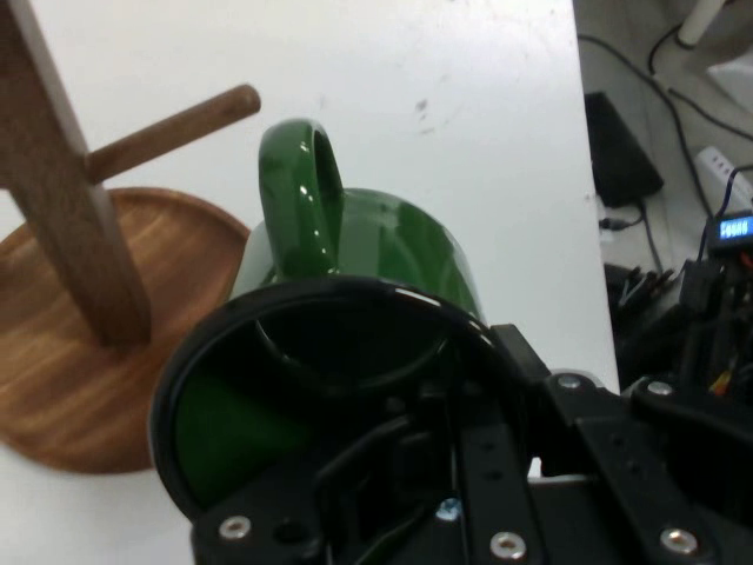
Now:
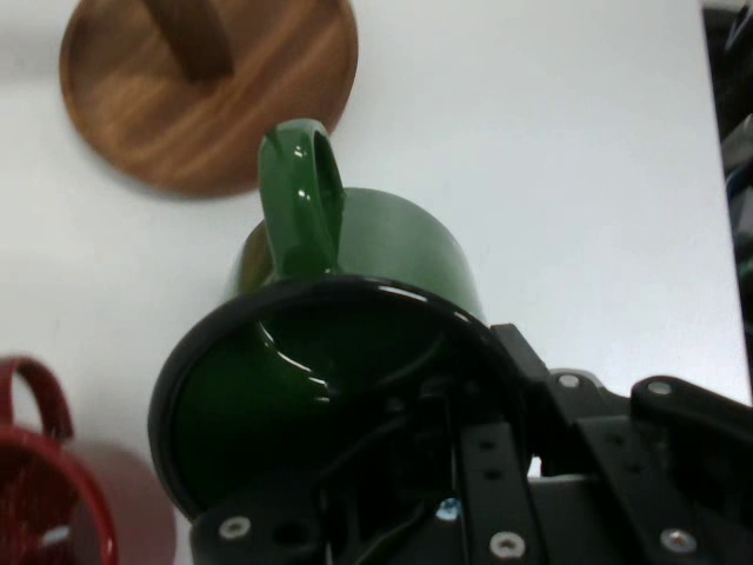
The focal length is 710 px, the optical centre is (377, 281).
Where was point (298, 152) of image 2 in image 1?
moved
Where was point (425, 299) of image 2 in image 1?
moved
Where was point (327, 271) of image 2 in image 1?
moved
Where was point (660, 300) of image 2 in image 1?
out of view
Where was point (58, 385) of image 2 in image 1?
out of view
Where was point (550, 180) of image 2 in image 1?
hidden
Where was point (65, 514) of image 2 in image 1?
out of view
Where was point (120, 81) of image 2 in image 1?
[23, 340]
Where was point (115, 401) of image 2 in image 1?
out of view
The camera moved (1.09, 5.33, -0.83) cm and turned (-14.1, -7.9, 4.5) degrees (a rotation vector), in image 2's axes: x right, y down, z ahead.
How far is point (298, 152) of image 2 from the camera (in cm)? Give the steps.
In image 1: it moved, so can't triangulate
Depth by eye ≈ 15.9 cm
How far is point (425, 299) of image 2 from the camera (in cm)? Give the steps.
In image 1: it moved, so can't triangulate
Depth by eye ≈ 15.2 cm
